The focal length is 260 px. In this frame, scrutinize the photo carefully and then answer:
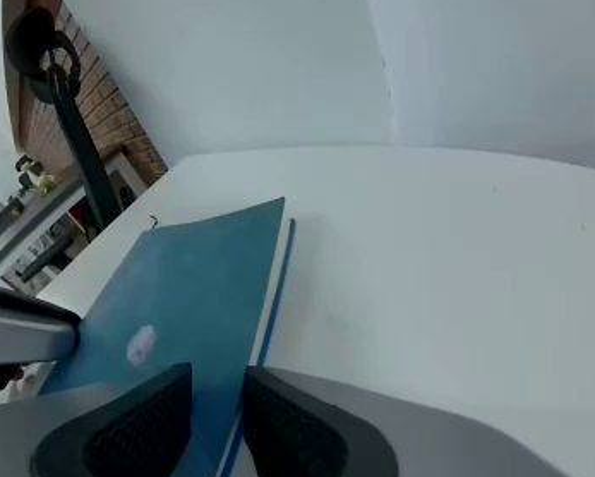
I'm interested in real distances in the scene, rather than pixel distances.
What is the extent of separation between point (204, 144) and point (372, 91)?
23.8 cm

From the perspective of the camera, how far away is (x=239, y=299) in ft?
0.410

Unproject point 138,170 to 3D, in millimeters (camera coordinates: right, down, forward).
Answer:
(-687, -309, 970)

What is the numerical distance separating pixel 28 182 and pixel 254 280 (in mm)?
3617

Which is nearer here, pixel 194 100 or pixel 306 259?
pixel 306 259

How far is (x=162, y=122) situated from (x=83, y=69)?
2.334ft

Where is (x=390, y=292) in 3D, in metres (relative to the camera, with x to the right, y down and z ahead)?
(0.046, 0.026, 0.131)

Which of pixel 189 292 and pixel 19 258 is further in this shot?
pixel 19 258

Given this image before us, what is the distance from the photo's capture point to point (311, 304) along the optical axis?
0.137 m

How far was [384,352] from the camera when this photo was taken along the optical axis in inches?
4.38

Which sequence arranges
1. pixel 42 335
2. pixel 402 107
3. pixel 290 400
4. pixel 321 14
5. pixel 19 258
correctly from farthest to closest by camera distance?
pixel 19 258 > pixel 402 107 > pixel 321 14 > pixel 42 335 > pixel 290 400

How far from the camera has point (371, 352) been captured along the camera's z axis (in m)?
0.113

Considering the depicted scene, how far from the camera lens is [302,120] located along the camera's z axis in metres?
0.237

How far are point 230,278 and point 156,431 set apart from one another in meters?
0.079

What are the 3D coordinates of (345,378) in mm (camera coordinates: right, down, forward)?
(23, 59, 107)

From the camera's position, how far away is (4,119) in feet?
4.034

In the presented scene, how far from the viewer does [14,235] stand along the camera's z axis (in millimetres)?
551

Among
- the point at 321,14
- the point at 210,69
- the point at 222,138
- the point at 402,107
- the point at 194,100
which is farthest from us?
the point at 222,138

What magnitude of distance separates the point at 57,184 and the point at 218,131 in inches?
46.05

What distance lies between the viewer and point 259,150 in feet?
0.954

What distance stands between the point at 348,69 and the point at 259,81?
0.086 m

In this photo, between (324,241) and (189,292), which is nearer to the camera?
(189,292)

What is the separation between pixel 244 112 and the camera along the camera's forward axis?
0.260m
